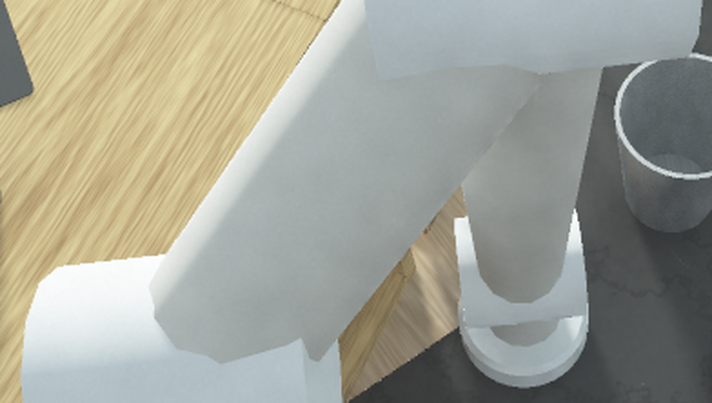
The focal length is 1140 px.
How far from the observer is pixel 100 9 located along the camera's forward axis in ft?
1.684

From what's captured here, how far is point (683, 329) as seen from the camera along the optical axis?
0.745 m

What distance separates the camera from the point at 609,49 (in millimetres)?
243

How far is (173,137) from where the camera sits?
0.481m

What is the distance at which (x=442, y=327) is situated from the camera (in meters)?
0.771

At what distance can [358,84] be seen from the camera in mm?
256

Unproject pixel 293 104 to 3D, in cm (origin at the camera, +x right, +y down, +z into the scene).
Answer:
(-1.4, -2.3, 27.0)

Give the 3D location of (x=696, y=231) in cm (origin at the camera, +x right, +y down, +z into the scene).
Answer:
(23.6, 2.1, 77.2)

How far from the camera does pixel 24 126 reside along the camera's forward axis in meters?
0.493

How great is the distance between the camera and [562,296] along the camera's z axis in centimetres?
63.4

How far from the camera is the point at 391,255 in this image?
281mm
